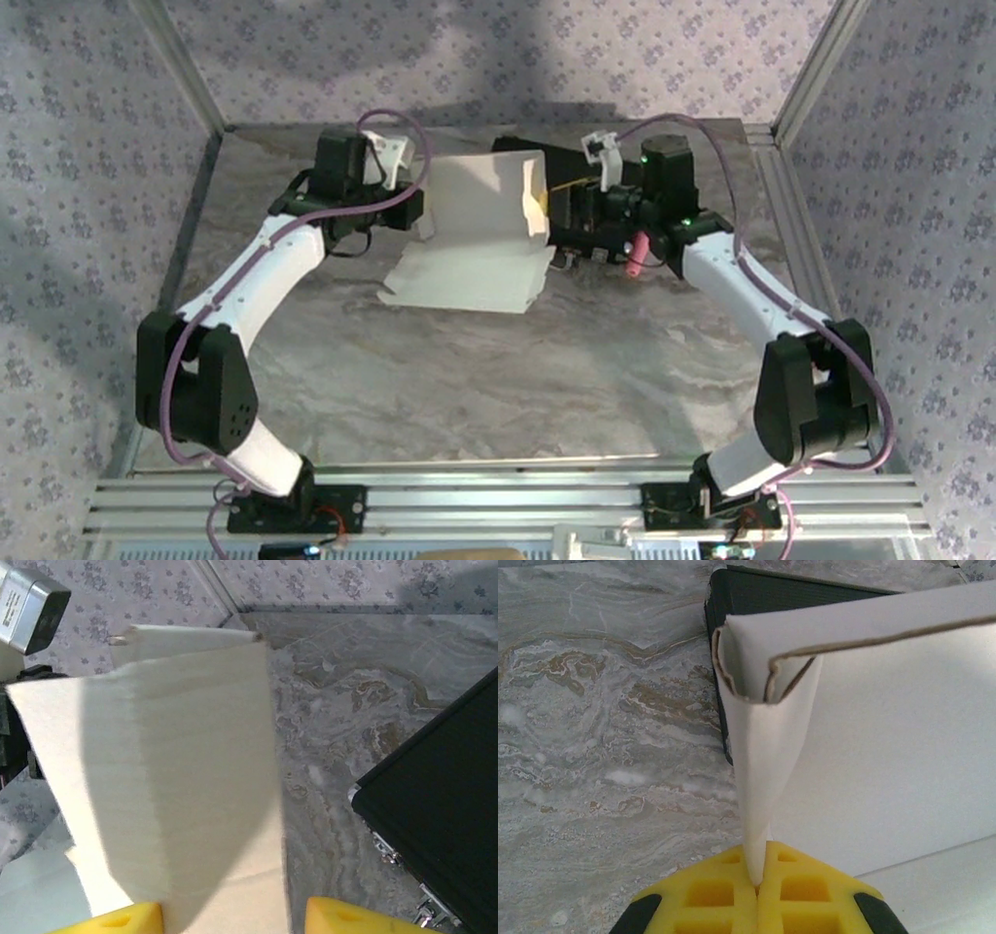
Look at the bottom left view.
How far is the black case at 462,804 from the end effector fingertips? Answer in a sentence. The fingertips are 22.1 centimetres from the black case at 462,804.
